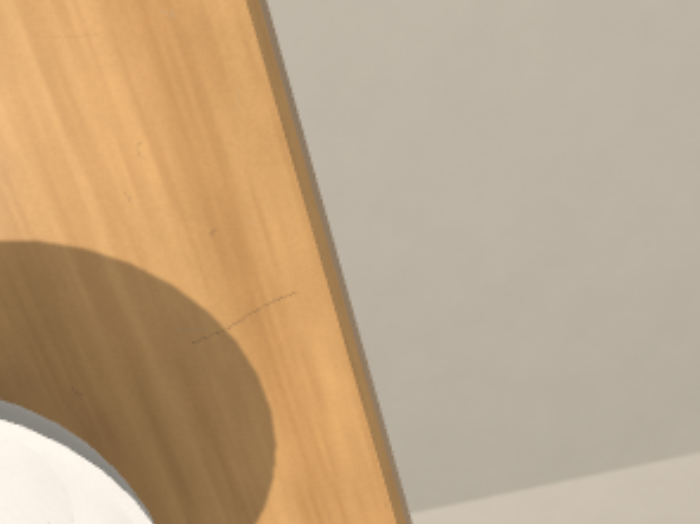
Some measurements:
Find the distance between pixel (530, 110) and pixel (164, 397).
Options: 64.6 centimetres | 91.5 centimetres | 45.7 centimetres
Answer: 91.5 centimetres
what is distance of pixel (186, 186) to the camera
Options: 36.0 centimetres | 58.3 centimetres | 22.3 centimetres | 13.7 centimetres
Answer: 22.3 centimetres
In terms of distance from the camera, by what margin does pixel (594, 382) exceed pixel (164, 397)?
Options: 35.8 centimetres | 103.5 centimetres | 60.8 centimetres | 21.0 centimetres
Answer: 103.5 centimetres
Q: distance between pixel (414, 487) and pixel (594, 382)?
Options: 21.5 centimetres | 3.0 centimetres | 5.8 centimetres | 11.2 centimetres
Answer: 21.5 centimetres
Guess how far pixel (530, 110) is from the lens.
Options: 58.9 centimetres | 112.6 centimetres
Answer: 112.6 centimetres
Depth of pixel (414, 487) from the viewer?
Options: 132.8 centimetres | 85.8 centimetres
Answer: 132.8 centimetres
